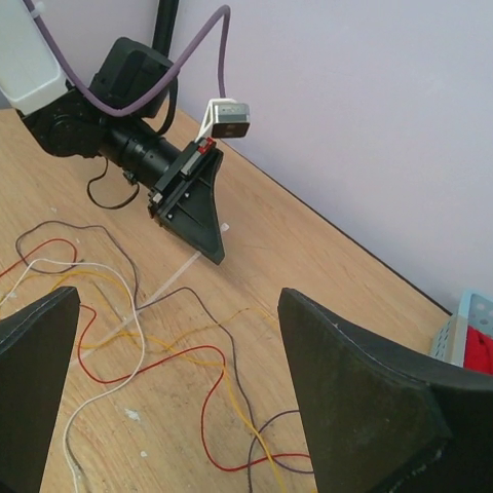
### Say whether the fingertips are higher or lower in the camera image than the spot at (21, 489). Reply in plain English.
In the camera image, the fingertips appear higher than the spot at (21, 489).

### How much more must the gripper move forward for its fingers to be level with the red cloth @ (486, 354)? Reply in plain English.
Measured along the approach axis, the fingertips are short of the red cloth @ (486, 354) by 10.9 cm.

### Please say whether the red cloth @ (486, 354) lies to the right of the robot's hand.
yes

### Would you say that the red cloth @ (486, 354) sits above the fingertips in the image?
No.

